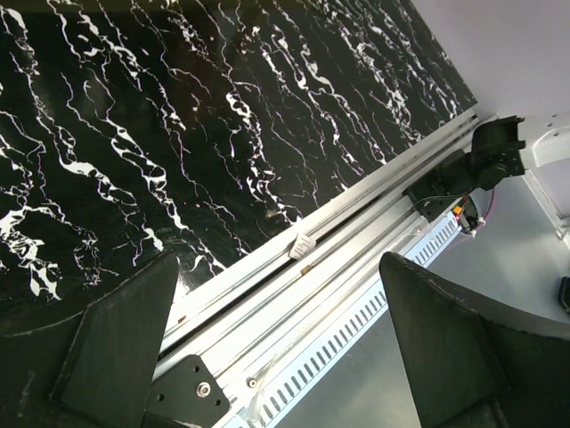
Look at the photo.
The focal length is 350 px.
So how far away from us is the spot at pixel 198,198 in this picture? Give it in centimetres. Roughly is fine.
Answer: 42 centimetres
Which has the larger depth value, the spot at pixel 226,61 or the spot at pixel 92,355?
Answer: The spot at pixel 226,61
Figure out the depth difference between the spot at pixel 421,111 and the closer spot at pixel 140,38
Give it in centimetres. Roughly is fine.
Answer: 23 centimetres
Say which is more distant from the camera: the spot at pixel 386,61 or the spot at pixel 119,342.
Answer: The spot at pixel 386,61
Could you work out the distance between the spot at pixel 226,61 and the spot at pixel 198,198? Give it in centimetres. Roughly is fine.
Answer: 22 centimetres
